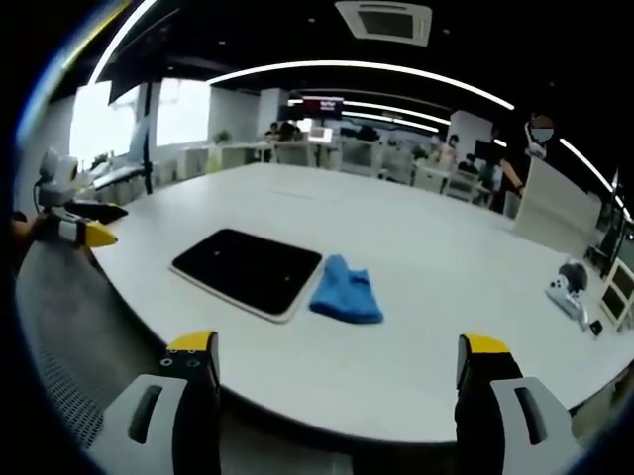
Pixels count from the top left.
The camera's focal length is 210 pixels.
Kindly provide the distance between the blue cloth seen at (345, 292) and the white table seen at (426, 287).
About 15.2 centimetres, straight-line.
farther from camera: the white table or the blue cloth?
Looks like the white table.
how wide is the blue cloth, more than 4.5 centimetres?
yes
